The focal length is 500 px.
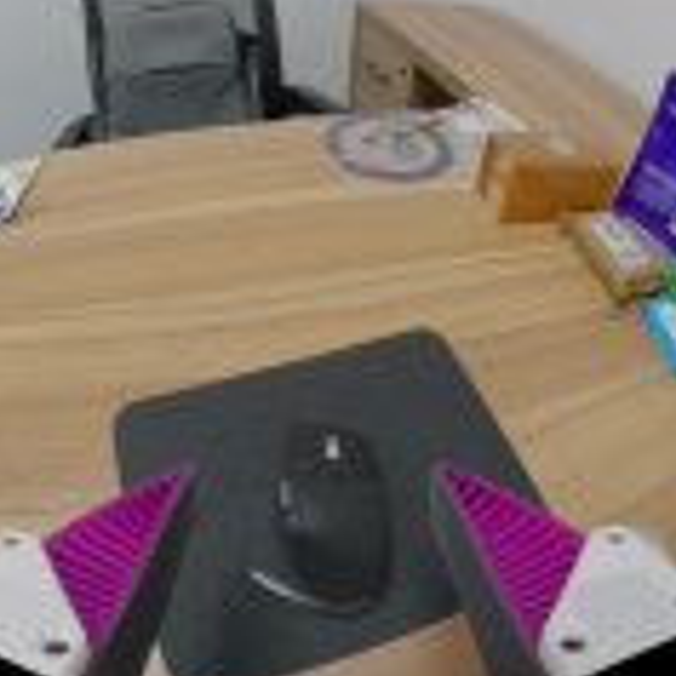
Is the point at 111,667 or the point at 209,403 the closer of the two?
the point at 111,667

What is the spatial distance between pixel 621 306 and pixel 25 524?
0.533 meters

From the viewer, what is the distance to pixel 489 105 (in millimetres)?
691

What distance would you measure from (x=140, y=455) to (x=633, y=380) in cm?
39.3

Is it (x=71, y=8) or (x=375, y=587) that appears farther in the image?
(x=71, y=8)

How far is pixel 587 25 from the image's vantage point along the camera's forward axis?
952 millimetres

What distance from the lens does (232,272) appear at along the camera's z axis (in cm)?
42.7

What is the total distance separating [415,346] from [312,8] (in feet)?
4.946

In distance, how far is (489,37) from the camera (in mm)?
1013

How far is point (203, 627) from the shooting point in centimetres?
24.1

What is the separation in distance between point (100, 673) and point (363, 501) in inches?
8.17

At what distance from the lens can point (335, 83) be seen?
5.391 ft

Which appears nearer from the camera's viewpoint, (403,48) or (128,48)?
(128,48)

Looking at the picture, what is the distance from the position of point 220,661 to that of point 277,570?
0.066m

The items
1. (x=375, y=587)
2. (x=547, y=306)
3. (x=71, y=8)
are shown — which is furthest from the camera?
(x=71, y=8)

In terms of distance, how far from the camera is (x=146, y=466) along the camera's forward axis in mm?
301

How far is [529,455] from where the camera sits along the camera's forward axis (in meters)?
0.333

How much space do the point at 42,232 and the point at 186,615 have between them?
397mm

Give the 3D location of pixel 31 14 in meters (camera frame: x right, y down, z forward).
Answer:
(-0.996, -1.029, 1.136)

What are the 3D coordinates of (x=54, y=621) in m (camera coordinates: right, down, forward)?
(-0.052, 0.055, 0.071)

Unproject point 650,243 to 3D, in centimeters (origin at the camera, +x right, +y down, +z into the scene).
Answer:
(37.5, -10.3, 50.6)

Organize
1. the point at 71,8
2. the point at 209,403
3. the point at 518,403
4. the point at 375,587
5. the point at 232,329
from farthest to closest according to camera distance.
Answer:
the point at 71,8 > the point at 232,329 > the point at 518,403 > the point at 209,403 > the point at 375,587

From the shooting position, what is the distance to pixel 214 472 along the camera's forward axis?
0.306 meters
